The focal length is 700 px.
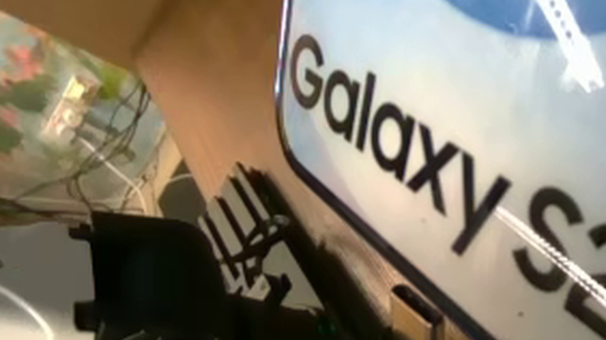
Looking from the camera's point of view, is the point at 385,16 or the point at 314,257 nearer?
the point at 385,16

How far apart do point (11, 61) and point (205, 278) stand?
8.022ft

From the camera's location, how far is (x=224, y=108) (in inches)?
26.02

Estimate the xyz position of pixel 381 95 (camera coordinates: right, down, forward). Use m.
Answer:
(0.008, -0.008, 0.074)

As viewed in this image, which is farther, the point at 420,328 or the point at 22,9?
the point at 22,9

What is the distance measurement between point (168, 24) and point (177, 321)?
0.56m

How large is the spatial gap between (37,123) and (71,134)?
11.4 cm

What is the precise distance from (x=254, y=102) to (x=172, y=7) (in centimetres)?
26.1

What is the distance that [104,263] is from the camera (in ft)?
1.07

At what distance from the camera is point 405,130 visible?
70 millimetres

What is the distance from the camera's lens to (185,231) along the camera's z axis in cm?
36.0

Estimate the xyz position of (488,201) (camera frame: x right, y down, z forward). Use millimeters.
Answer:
(16, 3, 60)

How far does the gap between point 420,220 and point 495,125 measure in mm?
14

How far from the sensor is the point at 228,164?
621 millimetres

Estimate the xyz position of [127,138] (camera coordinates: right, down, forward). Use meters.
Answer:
(-0.635, -0.108, 2.781)

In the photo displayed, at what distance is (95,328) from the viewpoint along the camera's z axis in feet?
1.00

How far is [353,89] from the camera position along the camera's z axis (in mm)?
78

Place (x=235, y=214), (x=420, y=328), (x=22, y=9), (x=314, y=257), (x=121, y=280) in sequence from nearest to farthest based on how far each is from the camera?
(x=420, y=328) < (x=121, y=280) < (x=314, y=257) < (x=235, y=214) < (x=22, y=9)

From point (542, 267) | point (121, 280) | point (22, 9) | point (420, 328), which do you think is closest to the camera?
point (542, 267)

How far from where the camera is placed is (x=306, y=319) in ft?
1.31

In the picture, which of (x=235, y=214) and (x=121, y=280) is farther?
(x=235, y=214)

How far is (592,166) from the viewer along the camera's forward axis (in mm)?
50

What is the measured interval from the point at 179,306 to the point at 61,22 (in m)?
0.60
